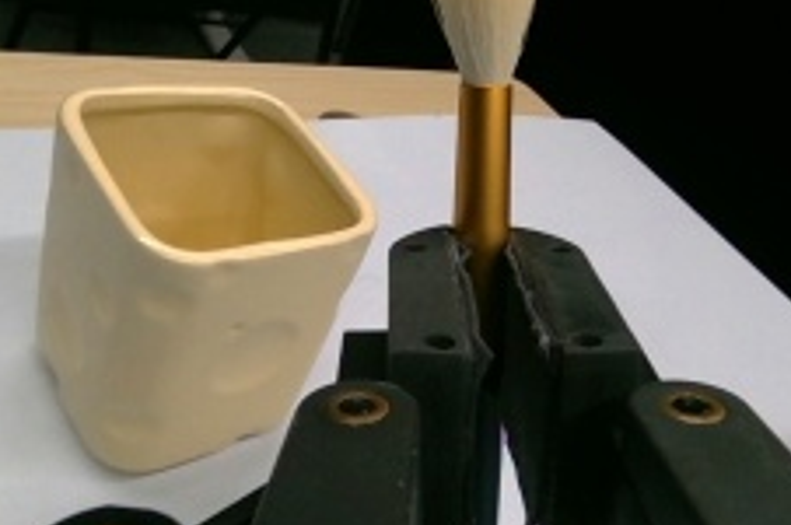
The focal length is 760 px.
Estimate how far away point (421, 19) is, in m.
1.50
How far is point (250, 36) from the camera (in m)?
1.79
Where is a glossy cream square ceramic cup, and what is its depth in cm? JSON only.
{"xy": [211, 215], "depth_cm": 29.1}
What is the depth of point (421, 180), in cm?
48.3
